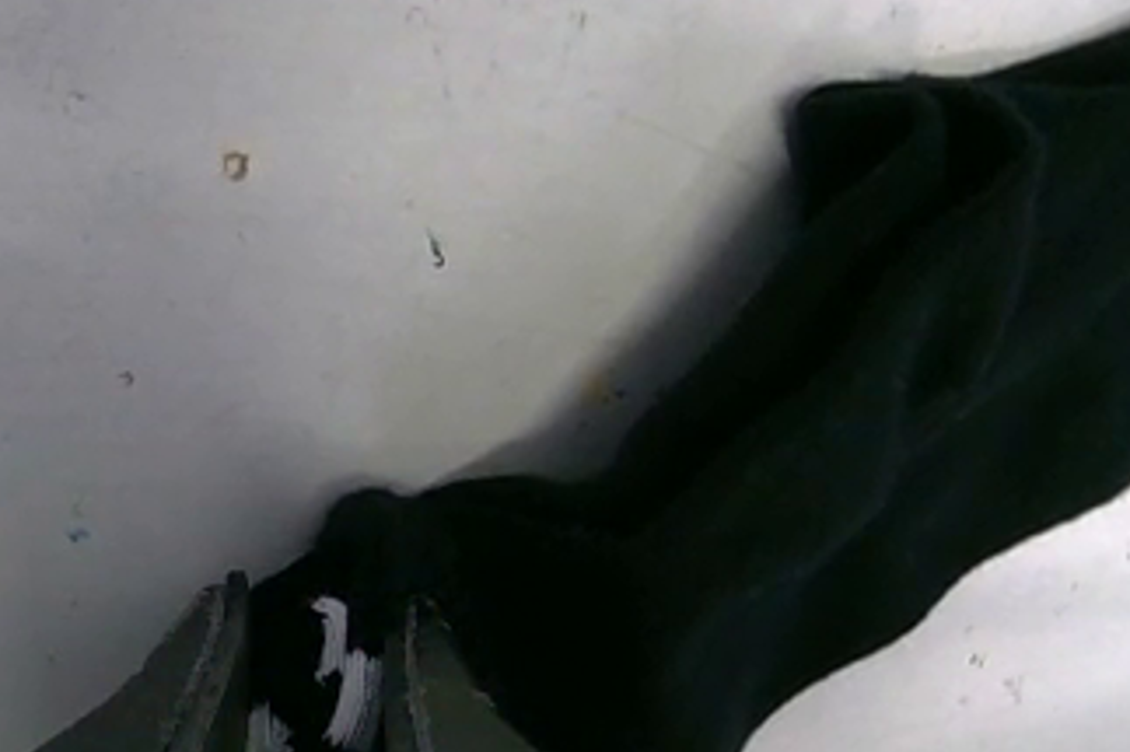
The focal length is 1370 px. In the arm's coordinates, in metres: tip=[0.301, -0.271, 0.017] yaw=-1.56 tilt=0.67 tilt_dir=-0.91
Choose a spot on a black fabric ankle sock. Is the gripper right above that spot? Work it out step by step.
Black fabric ankle sock: at (1065, 260)
Spot straight below the gripper: (325, 622)
Offset right in the image ~ 0.113 m
Offset up in the image ~ 0.023 m
Image right, in the arm's axes = (cos(yaw), sin(yaw)) = (cos(-1.56), sin(-1.56)) = (0.011, -1.000)
Image up, in the arm's axes = (-sin(yaw), cos(yaw)) = (1.000, 0.011)
Move = offset right * image right + offset up * image up = 0.113 * (0.011, -1.000) + 0.023 * (1.000, 0.011) = (0.024, -0.113) m
Goal = tip + move = (0.301, -0.271) + (0.024, -0.113) = (0.325, -0.384) m
Length of the move = sqrt(0.024**2 + (-0.113)**2) = 0.116 m
Lined up (within 0.02 m)? 0.116 >= 0.02, so no
